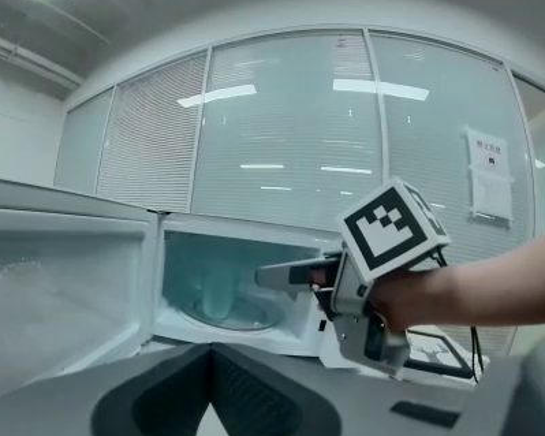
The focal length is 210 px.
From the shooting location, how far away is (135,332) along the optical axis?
24.2cm

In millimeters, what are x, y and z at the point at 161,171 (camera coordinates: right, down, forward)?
(-746, -347, 1286)

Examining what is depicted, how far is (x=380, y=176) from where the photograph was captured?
107.0 centimetres

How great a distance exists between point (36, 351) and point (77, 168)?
234.0 cm

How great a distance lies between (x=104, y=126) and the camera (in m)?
1.463

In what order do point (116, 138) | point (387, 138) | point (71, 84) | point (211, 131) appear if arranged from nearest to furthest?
point (387, 138)
point (211, 131)
point (116, 138)
point (71, 84)

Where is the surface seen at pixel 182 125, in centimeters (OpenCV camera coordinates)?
(-58.9, -67.1, 129.9)

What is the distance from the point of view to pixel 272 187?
115.0 centimetres

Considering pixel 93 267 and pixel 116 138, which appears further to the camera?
pixel 116 138

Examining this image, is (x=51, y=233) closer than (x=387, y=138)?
Yes

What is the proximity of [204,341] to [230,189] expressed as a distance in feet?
3.165

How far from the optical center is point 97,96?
61.07 inches

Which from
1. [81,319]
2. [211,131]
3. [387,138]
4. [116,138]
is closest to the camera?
[81,319]

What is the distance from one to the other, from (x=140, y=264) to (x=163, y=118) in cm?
148.5

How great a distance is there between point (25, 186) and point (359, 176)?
119.6 centimetres

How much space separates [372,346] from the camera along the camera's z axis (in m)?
0.176

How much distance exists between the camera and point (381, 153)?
1081mm

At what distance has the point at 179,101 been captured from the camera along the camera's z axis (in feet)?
4.362

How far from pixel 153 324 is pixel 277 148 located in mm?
1077

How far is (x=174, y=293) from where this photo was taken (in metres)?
0.370

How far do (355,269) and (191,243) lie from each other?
0.285 metres

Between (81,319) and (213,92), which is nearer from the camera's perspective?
(81,319)

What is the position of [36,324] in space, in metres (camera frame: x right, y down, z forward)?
(-0.200, 0.091, 0.087)
